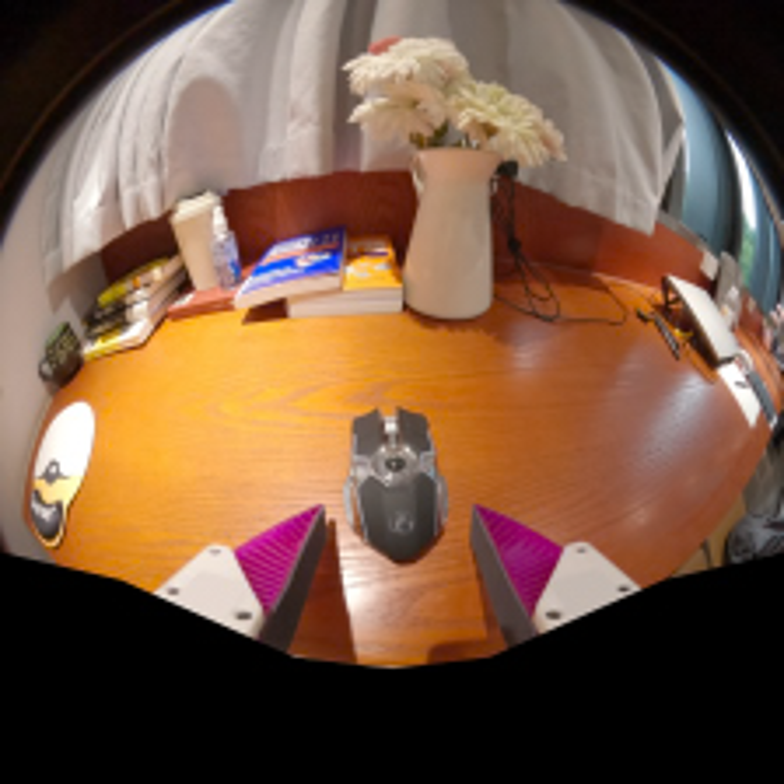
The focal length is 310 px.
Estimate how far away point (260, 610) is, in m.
0.066
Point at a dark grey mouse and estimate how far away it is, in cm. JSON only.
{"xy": [393, 495], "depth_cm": 18.2}
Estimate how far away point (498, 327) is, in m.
0.378
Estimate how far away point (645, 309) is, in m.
0.477
